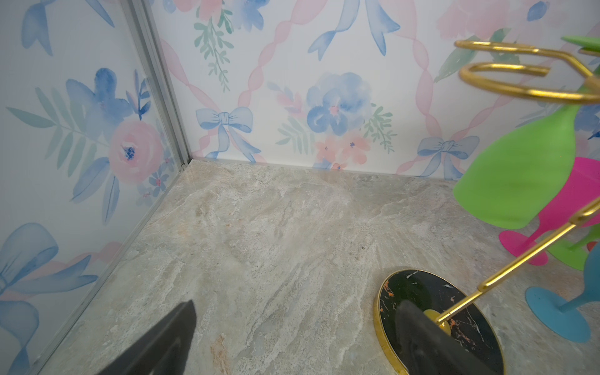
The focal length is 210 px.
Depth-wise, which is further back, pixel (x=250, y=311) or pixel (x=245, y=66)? Pixel (x=245, y=66)
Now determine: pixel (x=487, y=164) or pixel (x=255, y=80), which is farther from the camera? Pixel (x=255, y=80)
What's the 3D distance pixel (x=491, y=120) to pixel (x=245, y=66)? 22.7 inches
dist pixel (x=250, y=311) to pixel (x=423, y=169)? 21.6 inches
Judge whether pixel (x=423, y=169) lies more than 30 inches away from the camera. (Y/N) N
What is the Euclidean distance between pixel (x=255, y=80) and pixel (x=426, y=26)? 13.8 inches
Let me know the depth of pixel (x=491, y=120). 19.4 inches
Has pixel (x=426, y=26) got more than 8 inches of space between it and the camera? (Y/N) Y
